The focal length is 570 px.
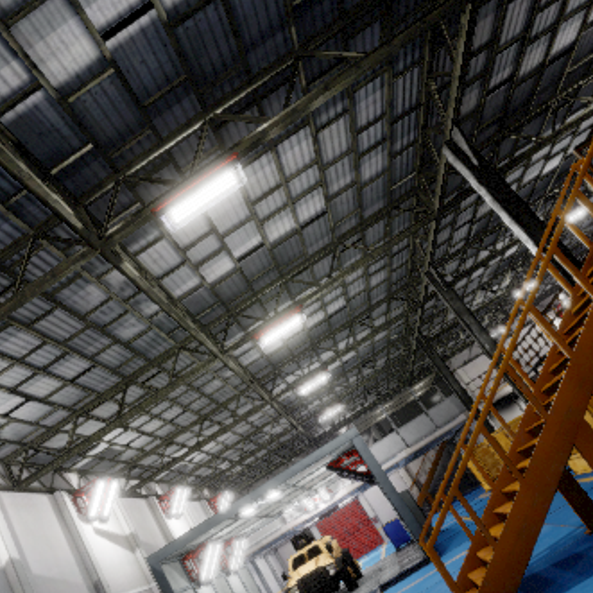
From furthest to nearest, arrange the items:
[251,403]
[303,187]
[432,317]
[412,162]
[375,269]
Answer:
[432,317]
[251,403]
[375,269]
[412,162]
[303,187]

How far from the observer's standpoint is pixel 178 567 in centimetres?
1862

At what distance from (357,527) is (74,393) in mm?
32572

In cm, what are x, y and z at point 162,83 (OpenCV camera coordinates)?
(-222, -337, 956)

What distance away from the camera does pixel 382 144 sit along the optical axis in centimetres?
1481

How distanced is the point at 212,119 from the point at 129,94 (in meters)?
1.71

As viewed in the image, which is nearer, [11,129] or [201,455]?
[11,129]

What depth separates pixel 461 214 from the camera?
21961 millimetres

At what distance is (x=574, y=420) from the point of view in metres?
7.59

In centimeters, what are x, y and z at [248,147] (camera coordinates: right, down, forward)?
(-88, -247, 1012)

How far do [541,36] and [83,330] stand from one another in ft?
42.9

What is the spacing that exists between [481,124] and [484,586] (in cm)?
1336

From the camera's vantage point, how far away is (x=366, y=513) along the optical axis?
4290 cm

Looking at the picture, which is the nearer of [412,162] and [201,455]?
[412,162]

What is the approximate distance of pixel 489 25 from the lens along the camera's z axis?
44.8 feet

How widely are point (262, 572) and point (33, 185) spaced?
1317 inches

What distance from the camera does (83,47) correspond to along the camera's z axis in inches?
326

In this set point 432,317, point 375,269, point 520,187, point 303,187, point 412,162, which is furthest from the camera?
point 432,317

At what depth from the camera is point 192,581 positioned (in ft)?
62.2

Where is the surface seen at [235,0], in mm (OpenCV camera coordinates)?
(-981, -4390, 9221)

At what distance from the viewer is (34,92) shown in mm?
8248

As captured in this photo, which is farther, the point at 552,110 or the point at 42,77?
the point at 552,110

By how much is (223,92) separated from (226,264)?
18.0 feet
